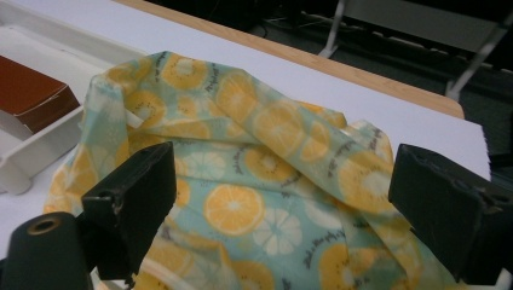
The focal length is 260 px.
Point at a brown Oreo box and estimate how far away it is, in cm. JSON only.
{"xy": [38, 99], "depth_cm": 22.1}
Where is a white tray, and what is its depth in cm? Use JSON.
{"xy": [50, 46], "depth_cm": 37.8}
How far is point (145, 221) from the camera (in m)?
0.074
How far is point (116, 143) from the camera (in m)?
0.191
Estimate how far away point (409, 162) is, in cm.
8.2
